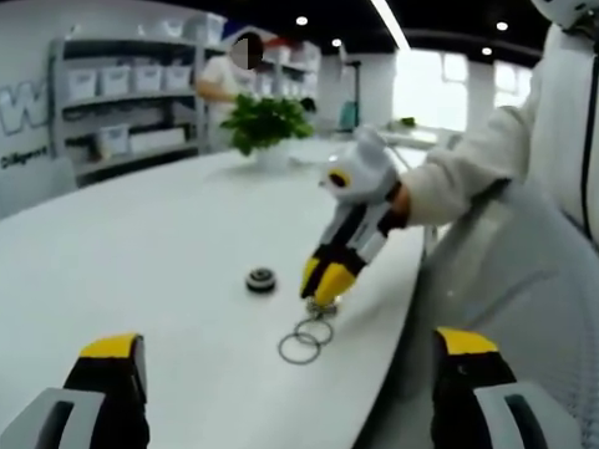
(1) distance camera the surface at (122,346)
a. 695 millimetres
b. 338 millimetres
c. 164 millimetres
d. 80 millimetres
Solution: d. 80 millimetres
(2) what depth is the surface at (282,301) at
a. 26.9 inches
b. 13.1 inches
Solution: b. 13.1 inches
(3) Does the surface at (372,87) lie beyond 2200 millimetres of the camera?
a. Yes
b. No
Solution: a. Yes
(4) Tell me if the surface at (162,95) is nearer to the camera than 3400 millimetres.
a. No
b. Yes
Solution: b. Yes
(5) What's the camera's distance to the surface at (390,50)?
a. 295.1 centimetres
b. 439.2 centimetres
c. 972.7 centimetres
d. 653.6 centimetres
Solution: b. 439.2 centimetres
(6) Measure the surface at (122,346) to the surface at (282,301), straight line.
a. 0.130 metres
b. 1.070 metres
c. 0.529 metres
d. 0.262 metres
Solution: d. 0.262 metres
